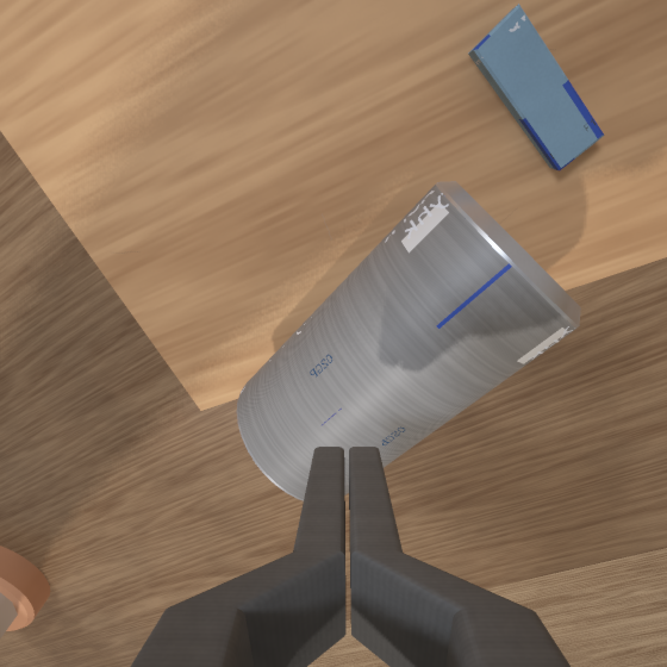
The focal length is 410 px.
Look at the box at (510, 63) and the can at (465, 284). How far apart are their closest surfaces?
3 cm.
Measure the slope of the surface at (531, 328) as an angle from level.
17 deg.
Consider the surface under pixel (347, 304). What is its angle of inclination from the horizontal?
66 deg.
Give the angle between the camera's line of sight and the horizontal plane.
61 deg.
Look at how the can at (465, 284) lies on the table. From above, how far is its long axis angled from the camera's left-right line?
49 deg.
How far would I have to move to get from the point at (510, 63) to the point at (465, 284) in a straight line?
8 cm.
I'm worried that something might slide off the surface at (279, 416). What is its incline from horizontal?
40 deg.
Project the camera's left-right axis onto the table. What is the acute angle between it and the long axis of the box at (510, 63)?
46 deg.
